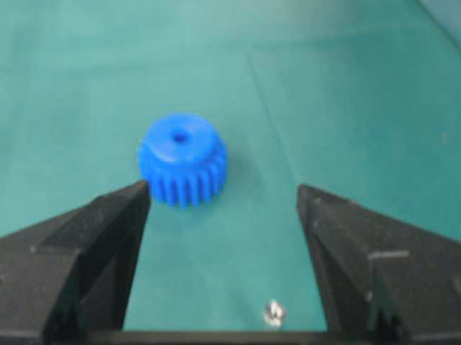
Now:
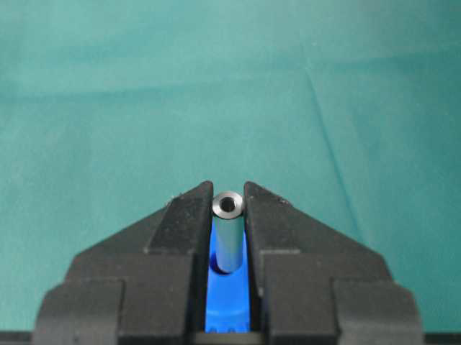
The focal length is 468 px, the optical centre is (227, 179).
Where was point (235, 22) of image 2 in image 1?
[195, 21]
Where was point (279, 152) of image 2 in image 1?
[226, 99]
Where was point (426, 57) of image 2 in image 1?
[336, 39]
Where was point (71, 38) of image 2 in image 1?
[70, 33]
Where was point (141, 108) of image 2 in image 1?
[124, 76]
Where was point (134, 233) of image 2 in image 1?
on the gripper
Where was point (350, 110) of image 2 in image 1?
[279, 73]
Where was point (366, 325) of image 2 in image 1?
on the gripper
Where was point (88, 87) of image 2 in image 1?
[84, 63]
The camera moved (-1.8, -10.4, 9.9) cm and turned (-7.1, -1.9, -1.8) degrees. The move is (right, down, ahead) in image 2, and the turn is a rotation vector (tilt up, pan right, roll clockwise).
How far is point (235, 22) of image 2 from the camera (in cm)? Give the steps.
Match in image 1: (195, 21)
Lens distortion: small
Without the rotation = (195, 21) rotated by (7.1, 1.9, 1.8) degrees = (215, -47)
Parallax in y = -47 - 22 = -69 px
Pixels from centre = -47 - 179 = -226 px
Depth = (focal length * move down - pixels from centre * move ahead) / parallax = (468 * (-10.4) - (-226) * 9.9) / (-69) = (-4867.2 - (-2237.4)) / (-69) = -2629.8 / (-69) = 38.1 cm
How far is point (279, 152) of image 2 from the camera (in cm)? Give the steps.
Match in image 1: (226, 99)
Lens distortion: small
Without the rotation = (226, 99) rotated by (7.1, 1.9, 1.8) degrees = (245, 38)
Parallax in y = 38 - 152 = -114 px
Pixels from centre = 38 - 179 = -141 px
Depth = (focal length * move down - pixels from centre * move ahead) / parallax = (468 * (-10.4) - (-141) * 9.9) / (-114) = (-4867.2 - (-1395.9)) / (-114) = -3471.3 / (-114) = 30.5 cm
